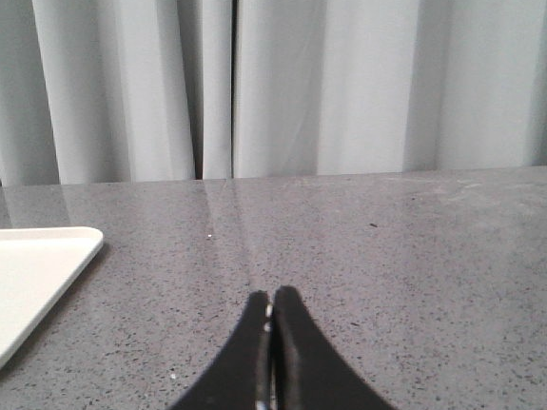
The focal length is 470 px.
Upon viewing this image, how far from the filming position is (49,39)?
590 millimetres

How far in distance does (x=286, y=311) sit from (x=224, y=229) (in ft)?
1.236

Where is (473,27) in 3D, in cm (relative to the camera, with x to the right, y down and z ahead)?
(26.2, -23.3, 61.8)

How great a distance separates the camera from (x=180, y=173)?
2.124 feet

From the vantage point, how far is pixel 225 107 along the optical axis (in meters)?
0.621

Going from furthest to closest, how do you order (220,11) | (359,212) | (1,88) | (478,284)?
(1,88) > (220,11) > (359,212) > (478,284)

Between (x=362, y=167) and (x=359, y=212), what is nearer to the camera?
(x=359, y=212)

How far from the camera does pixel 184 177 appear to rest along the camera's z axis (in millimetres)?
651

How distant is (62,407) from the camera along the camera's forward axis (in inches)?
9.80

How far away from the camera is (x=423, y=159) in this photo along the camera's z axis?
26.25 inches

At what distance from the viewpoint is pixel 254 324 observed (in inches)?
3.67

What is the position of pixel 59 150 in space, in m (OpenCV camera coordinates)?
(-0.294, -0.075, 0.645)

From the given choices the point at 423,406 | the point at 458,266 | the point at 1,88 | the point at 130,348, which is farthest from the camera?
the point at 1,88

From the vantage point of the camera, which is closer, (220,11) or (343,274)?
(343,274)

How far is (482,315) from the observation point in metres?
0.314

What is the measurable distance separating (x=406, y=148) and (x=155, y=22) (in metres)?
0.365

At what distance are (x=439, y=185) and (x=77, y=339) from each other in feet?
1.464

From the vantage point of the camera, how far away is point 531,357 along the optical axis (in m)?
0.273

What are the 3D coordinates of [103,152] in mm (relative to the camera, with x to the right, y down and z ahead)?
(-242, -74, 665)

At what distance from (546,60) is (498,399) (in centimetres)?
51.9

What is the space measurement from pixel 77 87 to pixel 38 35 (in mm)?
74

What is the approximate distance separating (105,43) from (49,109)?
0.116 meters

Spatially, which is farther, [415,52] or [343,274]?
[415,52]
